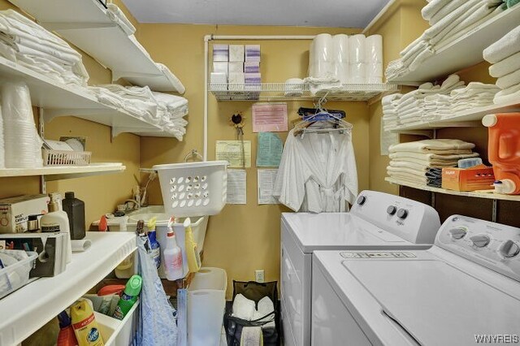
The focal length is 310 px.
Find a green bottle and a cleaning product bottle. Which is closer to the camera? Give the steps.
Green bottle: pixel (128, 296), depth ≈ 148.8 cm
Cleaning product bottle: pixel (57, 222), depth ≈ 111.7 cm
Depths: 111.7 < 148.8
Closer to the camera: cleaning product bottle
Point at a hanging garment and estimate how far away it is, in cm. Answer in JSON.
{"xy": [317, 172], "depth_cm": 223.4}
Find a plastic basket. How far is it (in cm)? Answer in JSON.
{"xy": [193, 188], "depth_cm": 189.9}
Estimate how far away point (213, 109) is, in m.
2.46
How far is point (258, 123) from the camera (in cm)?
245.2
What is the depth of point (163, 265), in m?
1.80
